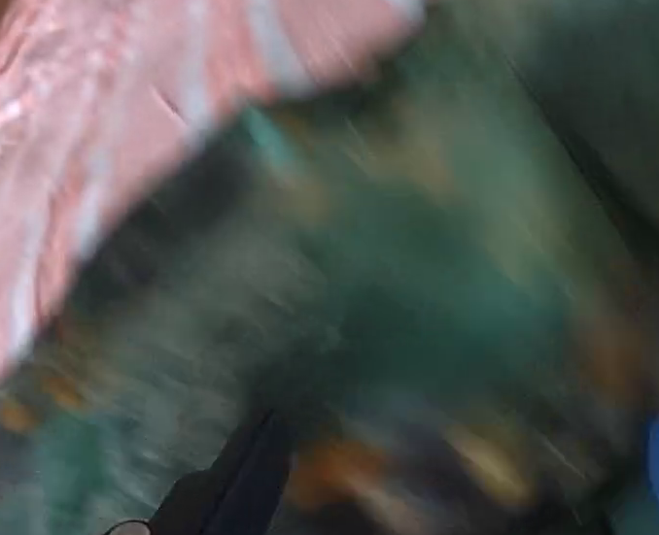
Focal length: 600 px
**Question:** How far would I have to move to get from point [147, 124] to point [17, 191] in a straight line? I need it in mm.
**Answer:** Around 229 mm.

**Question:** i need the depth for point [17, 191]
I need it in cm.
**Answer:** 63.7 cm.

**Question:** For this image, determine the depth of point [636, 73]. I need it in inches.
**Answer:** It's about 7.2 in away.

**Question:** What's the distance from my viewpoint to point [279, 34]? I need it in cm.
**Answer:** That's 51.1 cm.

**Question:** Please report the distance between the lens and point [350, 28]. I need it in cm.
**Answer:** Depth: 44.6 cm.

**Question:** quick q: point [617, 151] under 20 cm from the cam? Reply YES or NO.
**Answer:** YES.

